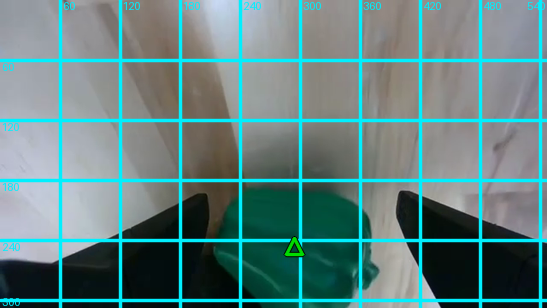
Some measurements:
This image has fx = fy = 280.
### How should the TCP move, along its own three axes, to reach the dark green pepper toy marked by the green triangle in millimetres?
Left 4 mm, then down 2 mm, then back 23 mm.

